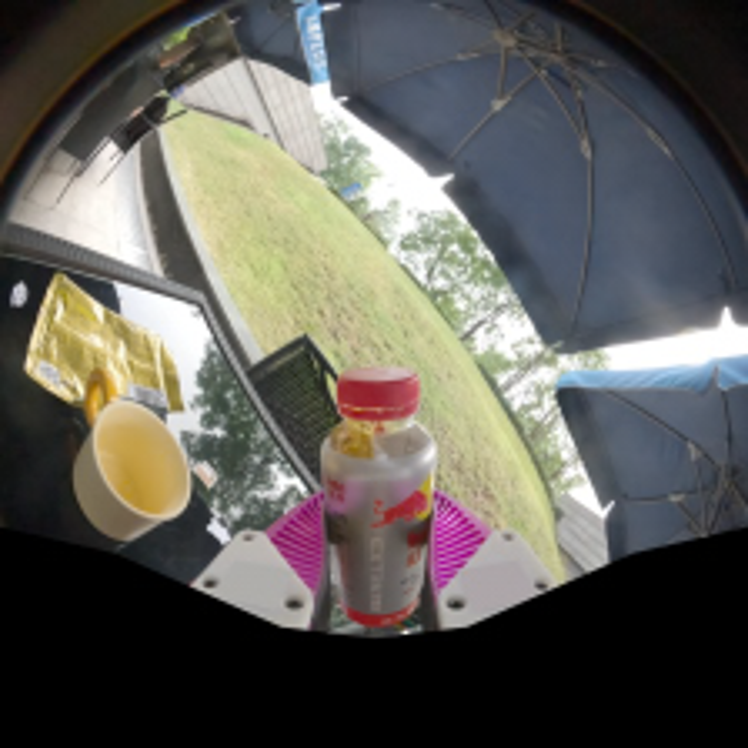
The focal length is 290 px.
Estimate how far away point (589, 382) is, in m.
1.266
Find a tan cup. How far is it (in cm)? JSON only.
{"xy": [135, 462], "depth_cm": 16.8}
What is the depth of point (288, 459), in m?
0.558
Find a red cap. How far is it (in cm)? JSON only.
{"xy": [379, 392], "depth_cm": 10.9}
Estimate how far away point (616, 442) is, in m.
1.376
